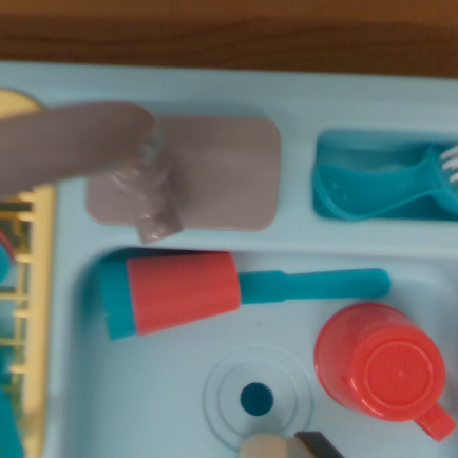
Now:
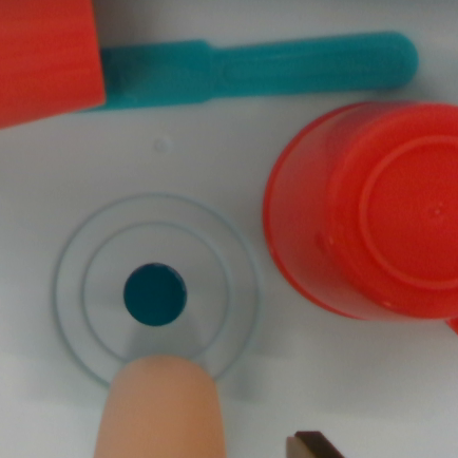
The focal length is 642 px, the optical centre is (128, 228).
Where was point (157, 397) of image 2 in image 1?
[270, 457]
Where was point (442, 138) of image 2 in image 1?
[400, 342]
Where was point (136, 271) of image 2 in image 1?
[246, 386]
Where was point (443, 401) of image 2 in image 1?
[409, 455]
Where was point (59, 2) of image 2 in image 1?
[220, 270]
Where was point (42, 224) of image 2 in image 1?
[198, 362]
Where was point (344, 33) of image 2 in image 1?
[353, 268]
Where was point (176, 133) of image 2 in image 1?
[268, 315]
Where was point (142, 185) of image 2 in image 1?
[250, 342]
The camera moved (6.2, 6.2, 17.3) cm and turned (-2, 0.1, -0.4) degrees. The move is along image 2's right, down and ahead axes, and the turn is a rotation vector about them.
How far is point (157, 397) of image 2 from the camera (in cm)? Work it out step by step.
Match in image 1: (270, 457)
Lens distortion: small
With the camera's turn undone = (270, 457) rotated by (2, -0.1, 0.4) degrees = (266, 433)
Disparity in x = 266 − 157 = 109 px
Pixels from centre = 266 − 128 = 138 px
Depth = (focal length × move right − pixels from centre × move ahead) / disparity = (642 × 6.2 − 138 × 17.3) / 109 = (3980.4 − 2387.4) / 109 = 1593 / 109 = 14.6 cm
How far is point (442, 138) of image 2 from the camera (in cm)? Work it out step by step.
Match in image 1: (400, 342)
Lens distortion: small
With the camera's turn undone = (400, 342) rotated by (2, -0.1, 0.4) degrees = (396, 321)
Disparity in y = 321 − 138 = 183 px
Pixels from centre = 321 − 228 = 93 px
Depth = (focal length × move down − pixels from centre × move ahead) / disparity = (642 × 6.2 − 93 × 17.3) / 183 = (3980.4 − 1608.9) / 183 = 2371.5 / 183 = 13.0 cm
